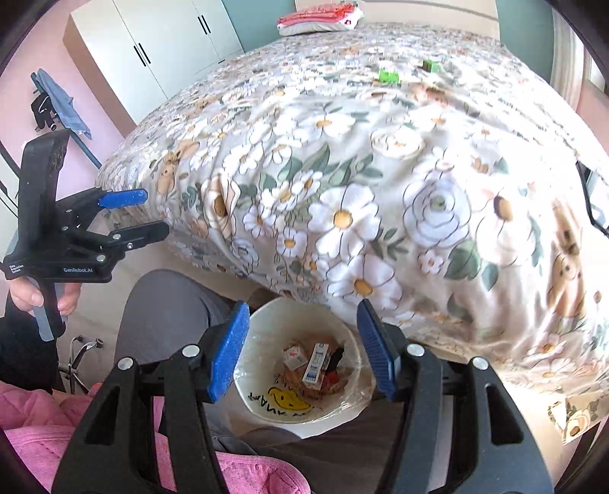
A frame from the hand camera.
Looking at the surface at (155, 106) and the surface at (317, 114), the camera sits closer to the surface at (317, 114).
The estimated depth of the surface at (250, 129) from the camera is 329 millimeters.
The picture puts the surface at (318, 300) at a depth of 274 millimeters.
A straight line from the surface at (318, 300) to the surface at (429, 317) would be 131 millimeters long.
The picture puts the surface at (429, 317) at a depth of 215 millimeters.
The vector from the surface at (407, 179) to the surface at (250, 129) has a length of 257 millimeters.
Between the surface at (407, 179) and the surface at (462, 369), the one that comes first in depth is the surface at (462, 369).
